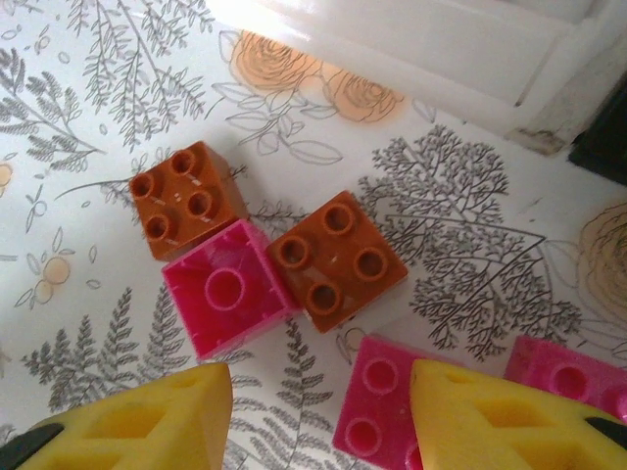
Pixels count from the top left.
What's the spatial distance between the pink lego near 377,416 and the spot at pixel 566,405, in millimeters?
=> Roughly 47 millimeters.
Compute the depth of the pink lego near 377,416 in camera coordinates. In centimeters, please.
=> It's roughly 10.0 centimeters from the lens.
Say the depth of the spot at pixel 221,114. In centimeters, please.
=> I'd say 15.3 centimeters.
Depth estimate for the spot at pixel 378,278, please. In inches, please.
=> I'd estimate 4.1 inches.
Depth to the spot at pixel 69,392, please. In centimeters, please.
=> Close to 14.5 centimeters.
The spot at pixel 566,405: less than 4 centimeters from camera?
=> no
